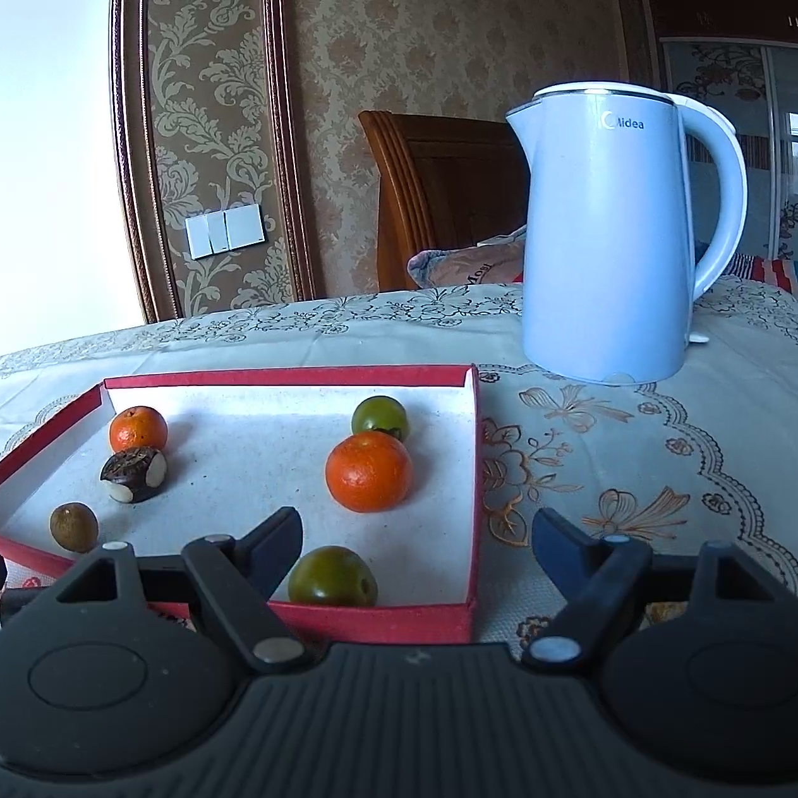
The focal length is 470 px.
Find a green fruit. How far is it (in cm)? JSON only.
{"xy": [380, 412], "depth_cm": 26.7}
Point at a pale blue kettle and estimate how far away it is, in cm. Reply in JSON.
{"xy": [611, 280], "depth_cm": 32.0}
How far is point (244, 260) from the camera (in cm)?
96.9
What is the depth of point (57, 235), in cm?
69.8
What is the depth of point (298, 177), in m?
0.995
